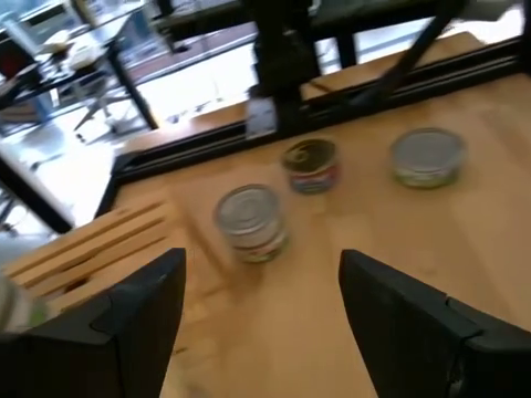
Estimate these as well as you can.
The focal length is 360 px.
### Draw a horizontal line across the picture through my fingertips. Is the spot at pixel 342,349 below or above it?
below

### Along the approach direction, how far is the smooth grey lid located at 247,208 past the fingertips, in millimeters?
325

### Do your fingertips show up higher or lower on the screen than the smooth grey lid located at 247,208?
lower

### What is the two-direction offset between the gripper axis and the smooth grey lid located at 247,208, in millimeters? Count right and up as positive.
8, -105

